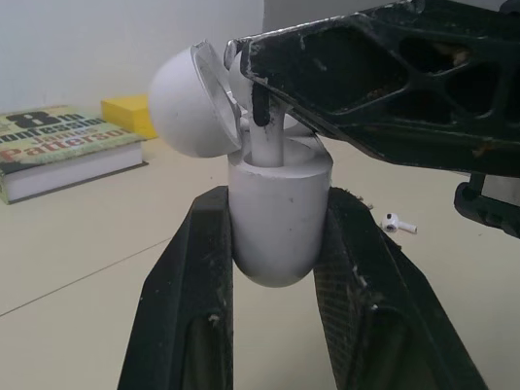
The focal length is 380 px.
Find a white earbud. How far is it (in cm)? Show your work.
Location: (391, 224)
Edge pixels: (381, 222), (409, 224)
Span in pixels = √((409 - 381)² + (224 - 222)²) = 28 px
Real span ≈ 2.7 cm
Distance from the camera = focal length × real span / span in pixels = 380 × 2.7 / 28 = 36.6 cm
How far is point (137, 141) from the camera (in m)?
0.47
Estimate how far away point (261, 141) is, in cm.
7.2
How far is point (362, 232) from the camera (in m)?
0.07
